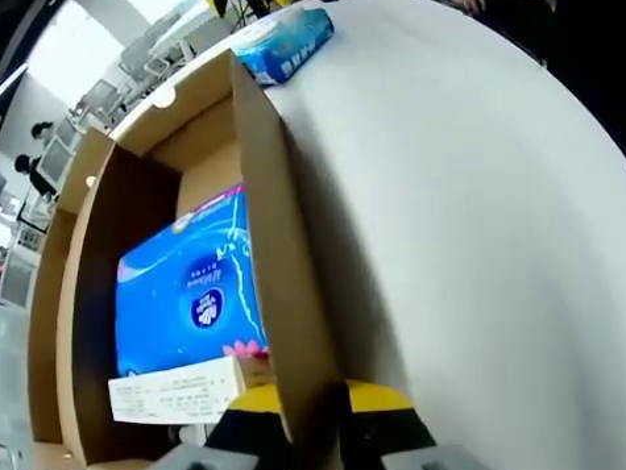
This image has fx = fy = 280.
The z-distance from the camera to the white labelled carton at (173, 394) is ten centimetres.
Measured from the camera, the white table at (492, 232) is fourteen centimetres away.
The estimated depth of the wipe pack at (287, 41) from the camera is twenty-seven centimetres.
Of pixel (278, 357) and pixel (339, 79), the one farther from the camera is pixel (339, 79).
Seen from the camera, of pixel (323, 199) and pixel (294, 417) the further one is pixel (323, 199).
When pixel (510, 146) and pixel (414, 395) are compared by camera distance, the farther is pixel (510, 146).
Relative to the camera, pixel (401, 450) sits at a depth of six centimetres.
